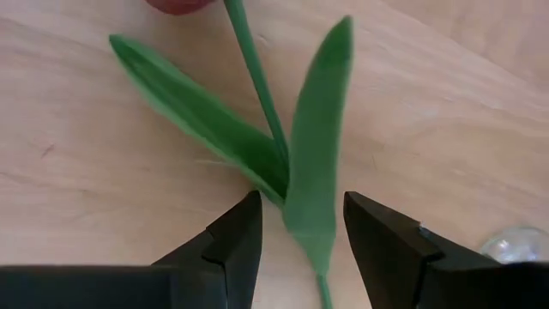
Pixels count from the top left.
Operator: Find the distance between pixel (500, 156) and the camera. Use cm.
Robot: 14.8 centimeters
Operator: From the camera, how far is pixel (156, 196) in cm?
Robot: 10.6 centimeters
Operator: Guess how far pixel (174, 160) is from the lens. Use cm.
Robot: 10.3 centimeters
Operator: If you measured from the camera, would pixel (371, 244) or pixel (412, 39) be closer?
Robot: pixel (371, 244)
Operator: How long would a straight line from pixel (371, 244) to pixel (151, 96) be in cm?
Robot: 8.1 centimeters
